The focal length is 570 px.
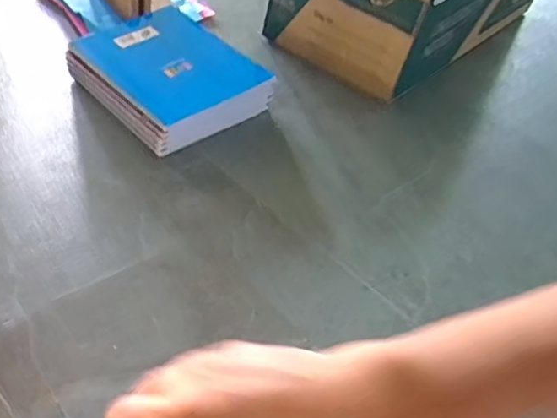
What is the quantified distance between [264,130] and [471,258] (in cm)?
33.1

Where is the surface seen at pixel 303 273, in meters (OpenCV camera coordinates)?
(0.026, 0.079, 0.701)

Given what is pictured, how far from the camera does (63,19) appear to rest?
1.073m

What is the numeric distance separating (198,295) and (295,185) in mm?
246

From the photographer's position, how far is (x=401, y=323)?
67.8 centimetres

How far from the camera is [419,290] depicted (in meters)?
0.721

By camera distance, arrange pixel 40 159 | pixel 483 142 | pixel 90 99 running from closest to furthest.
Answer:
pixel 40 159 < pixel 90 99 < pixel 483 142

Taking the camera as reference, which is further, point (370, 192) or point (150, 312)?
point (370, 192)

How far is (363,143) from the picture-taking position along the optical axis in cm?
90.4

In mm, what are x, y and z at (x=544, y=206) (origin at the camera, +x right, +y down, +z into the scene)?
(341, 7, 871)

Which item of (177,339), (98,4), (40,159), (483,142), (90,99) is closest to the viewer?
(177,339)

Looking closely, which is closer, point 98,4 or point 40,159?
point 40,159

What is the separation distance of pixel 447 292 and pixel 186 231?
0.319m

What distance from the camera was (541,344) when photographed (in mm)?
229

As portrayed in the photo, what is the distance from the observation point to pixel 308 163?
85.8 centimetres

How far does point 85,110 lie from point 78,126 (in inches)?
1.44

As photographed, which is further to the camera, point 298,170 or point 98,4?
point 98,4

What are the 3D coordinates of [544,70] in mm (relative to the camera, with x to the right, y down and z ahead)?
(437, -223, 1166)

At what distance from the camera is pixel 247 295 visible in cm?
65.6

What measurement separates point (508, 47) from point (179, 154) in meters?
0.657

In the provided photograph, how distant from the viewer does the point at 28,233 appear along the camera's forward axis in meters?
0.675

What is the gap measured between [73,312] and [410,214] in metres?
0.475

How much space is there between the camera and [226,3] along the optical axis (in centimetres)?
121.2
